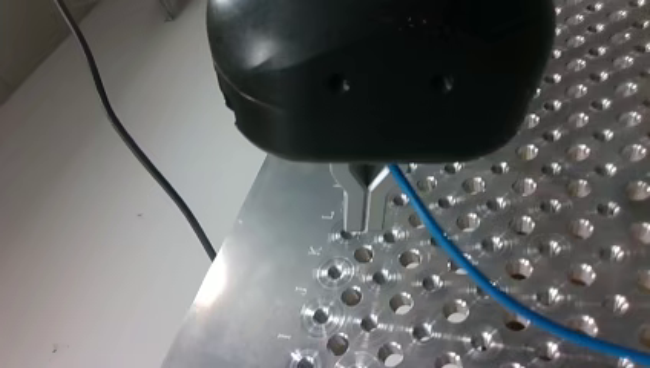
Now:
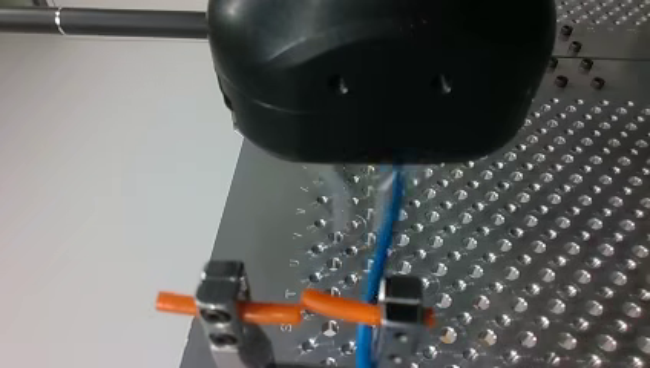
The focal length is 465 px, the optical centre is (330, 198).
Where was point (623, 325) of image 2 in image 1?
out of view
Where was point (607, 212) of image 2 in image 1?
out of view
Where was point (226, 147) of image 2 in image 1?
out of view
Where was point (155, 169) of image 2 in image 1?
out of view
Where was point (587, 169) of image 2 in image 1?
out of view
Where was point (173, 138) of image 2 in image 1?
out of view
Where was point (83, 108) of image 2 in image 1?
out of view
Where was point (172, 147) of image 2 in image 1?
out of view
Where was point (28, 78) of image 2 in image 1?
out of view
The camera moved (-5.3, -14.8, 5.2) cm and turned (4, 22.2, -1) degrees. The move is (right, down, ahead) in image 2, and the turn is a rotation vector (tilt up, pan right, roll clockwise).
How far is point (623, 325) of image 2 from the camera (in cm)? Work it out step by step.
Same point in image 1: out of view, so can't triangulate
Depth by eye ≈ 24.5 cm
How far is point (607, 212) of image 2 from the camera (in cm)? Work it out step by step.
Same point in image 1: out of view, so can't triangulate
Depth by eye ≈ 30.0 cm
